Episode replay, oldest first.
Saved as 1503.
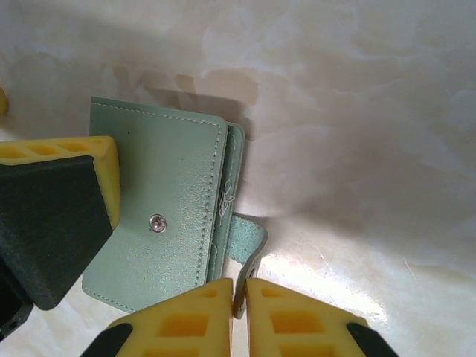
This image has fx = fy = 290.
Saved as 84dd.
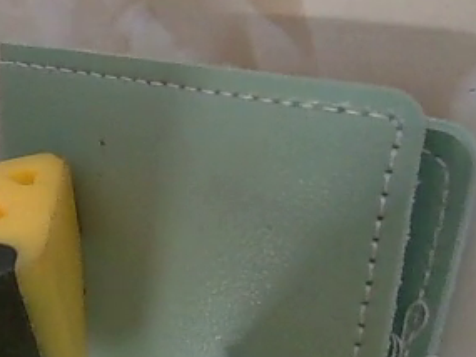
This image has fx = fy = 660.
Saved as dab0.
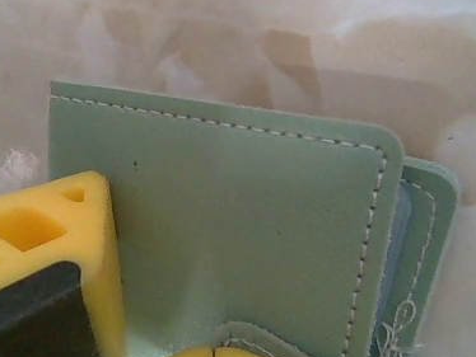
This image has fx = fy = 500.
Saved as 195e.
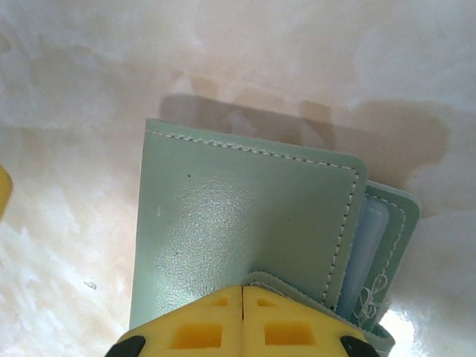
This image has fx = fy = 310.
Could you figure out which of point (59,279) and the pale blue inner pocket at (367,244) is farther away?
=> point (59,279)
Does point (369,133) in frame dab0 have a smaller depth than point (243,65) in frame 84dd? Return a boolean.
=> true
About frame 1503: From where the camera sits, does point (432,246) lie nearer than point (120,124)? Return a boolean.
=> true
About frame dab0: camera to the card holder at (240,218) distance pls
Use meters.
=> 0.089
